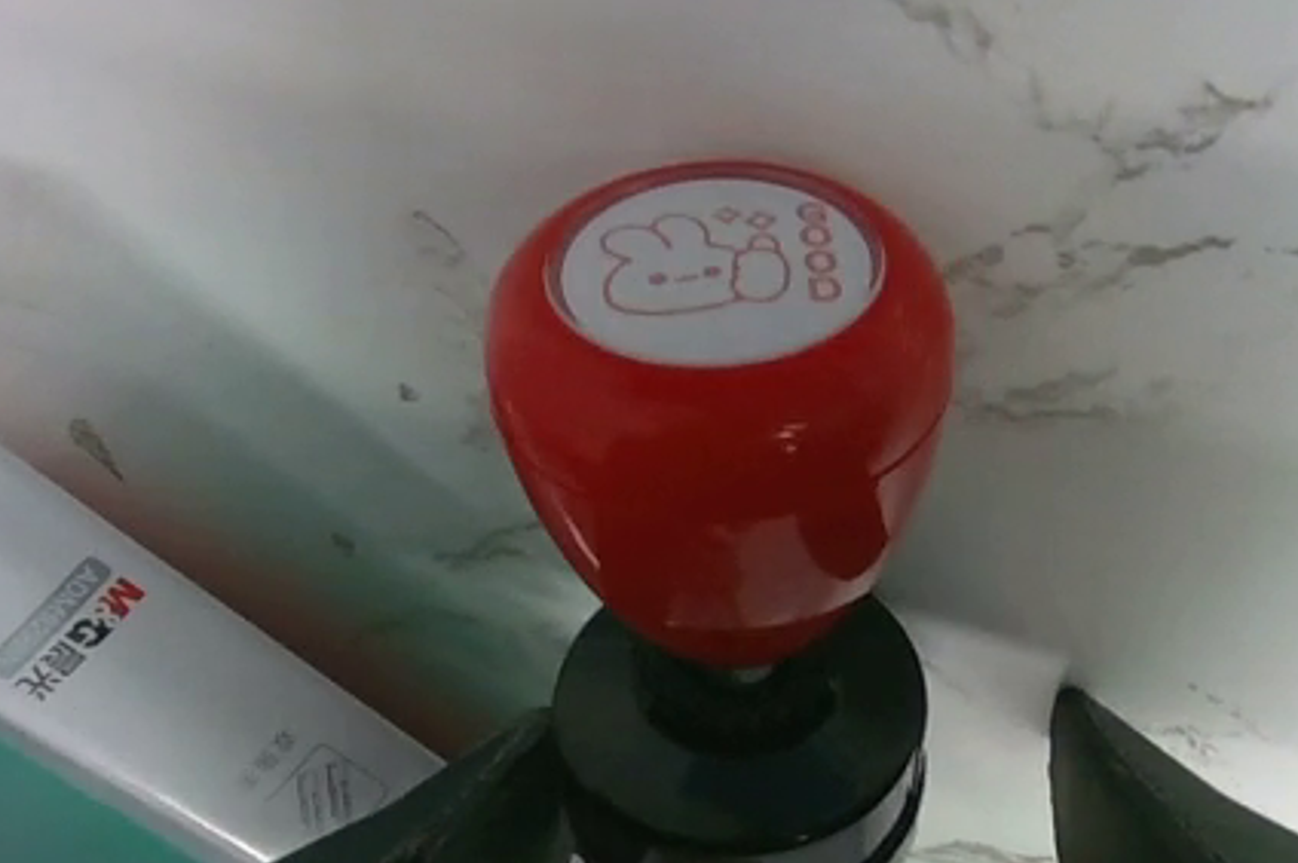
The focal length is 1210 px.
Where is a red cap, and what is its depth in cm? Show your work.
Position in the image: (717, 332)
Edge pixels: (564, 208), (884, 554)
Size in the image = √((884 - 564)² + (554 - 208)²) = 471 px
Physical size ≈ 3.7 cm
Distance from the camera = focal length · physical size / size in the image = 1210 · 3.7 / 471 = 9.5 cm
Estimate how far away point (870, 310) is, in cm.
8.9
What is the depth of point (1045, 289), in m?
0.102
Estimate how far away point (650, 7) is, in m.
0.093
